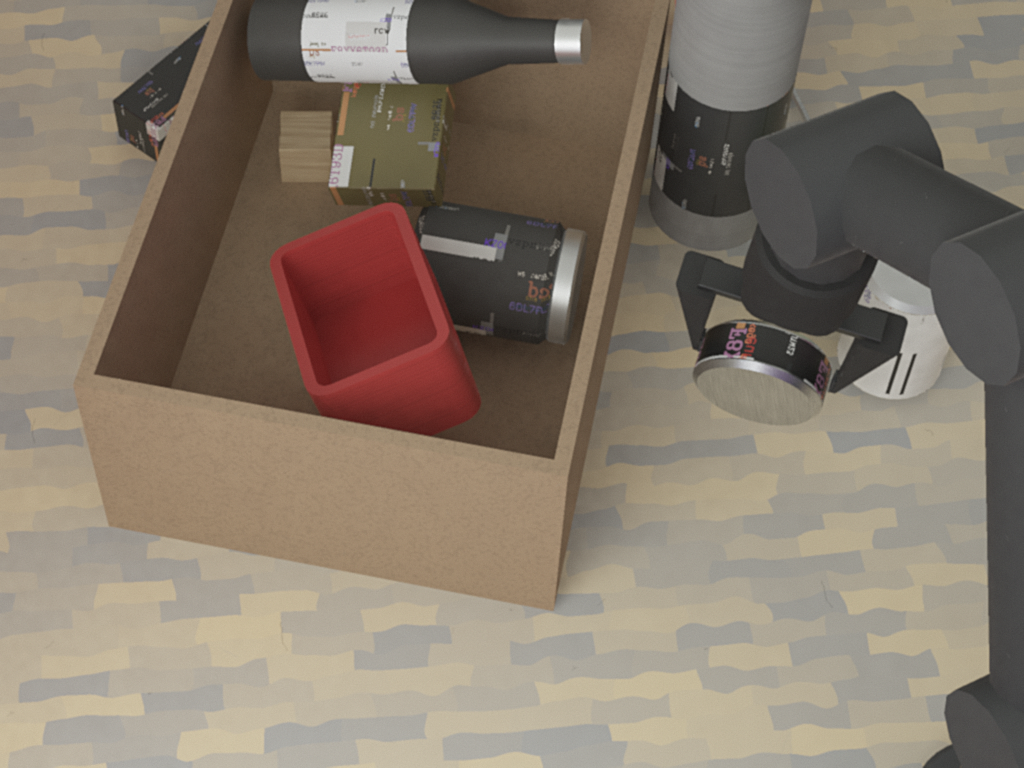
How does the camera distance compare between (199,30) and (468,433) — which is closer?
(468,433)

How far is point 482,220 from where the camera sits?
1.444 meters

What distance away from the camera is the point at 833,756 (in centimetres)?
133.0

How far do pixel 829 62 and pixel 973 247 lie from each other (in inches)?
27.75

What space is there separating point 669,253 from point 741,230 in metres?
0.055

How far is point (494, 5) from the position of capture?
149.0 centimetres

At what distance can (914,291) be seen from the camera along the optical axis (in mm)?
1395

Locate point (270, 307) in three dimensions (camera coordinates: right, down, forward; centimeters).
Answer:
(-17.1, -5.4, 150.2)

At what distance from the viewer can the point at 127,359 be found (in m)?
1.337

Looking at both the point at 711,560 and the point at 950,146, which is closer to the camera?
the point at 711,560

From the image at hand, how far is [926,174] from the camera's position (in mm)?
1052

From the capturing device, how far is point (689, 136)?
1.453 m

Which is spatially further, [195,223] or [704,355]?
[195,223]

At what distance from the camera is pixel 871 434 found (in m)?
1.463

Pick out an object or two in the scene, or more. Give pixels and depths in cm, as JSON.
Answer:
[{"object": "cube", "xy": [306, 146], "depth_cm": 153.6}, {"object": "bottle", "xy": [402, 40], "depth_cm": 141.2}]

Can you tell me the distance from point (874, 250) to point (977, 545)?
40.9cm

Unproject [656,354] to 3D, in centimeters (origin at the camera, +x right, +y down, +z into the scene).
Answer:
(10.2, -2.1, 149.4)

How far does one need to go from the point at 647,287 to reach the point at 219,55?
13.61 inches
